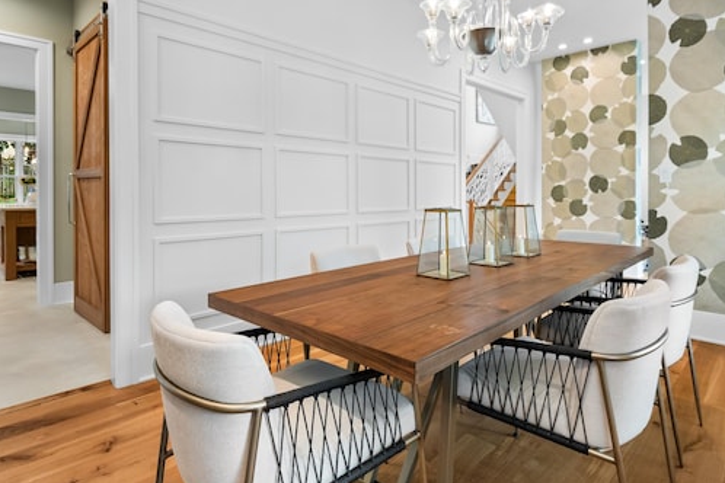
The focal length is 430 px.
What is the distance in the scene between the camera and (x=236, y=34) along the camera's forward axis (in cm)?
278

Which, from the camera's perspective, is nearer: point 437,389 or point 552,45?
point 437,389

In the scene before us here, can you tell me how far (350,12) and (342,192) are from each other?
4.88ft

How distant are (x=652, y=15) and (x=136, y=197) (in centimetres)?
384

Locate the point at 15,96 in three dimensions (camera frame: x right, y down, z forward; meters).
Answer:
(-5.93, -2.51, 7.69)

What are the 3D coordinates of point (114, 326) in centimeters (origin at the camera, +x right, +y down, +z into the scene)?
(-132, 45, 243)

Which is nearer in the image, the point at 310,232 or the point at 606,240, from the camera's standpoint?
the point at 606,240

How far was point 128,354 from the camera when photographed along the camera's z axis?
8.10 feet

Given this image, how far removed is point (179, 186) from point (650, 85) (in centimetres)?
349

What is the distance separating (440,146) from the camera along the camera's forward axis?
4401 mm

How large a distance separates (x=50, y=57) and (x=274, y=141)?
8.69ft

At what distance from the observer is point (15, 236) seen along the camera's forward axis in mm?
5055

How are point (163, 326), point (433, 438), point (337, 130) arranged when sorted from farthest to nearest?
point (337, 130) → point (433, 438) → point (163, 326)

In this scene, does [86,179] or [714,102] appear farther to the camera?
[86,179]

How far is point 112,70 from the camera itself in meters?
2.34

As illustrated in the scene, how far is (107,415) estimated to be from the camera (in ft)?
7.06

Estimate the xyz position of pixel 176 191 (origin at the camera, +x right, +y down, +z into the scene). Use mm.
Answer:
(-1086, -303, 2614)

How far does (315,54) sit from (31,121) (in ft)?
25.9

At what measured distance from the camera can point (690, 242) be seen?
9.98 feet

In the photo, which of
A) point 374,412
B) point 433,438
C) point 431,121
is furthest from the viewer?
point 431,121

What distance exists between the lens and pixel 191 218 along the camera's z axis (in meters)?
2.67

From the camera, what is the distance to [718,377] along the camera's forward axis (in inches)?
94.0

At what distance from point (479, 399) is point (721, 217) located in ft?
9.02
